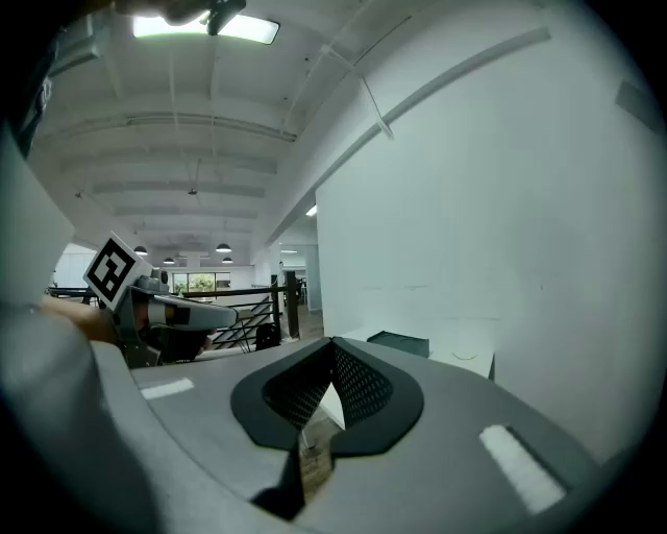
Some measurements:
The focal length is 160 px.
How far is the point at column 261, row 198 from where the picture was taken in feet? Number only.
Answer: 13.2
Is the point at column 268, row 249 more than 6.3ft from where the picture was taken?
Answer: yes
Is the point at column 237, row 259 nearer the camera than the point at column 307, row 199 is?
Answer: no
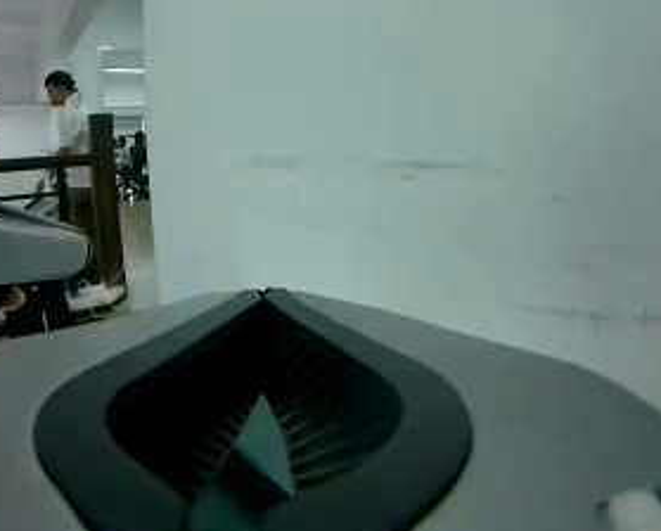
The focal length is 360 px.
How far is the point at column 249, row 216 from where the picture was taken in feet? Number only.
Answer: 2.3
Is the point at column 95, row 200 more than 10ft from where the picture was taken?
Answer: no
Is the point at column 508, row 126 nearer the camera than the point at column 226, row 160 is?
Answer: yes
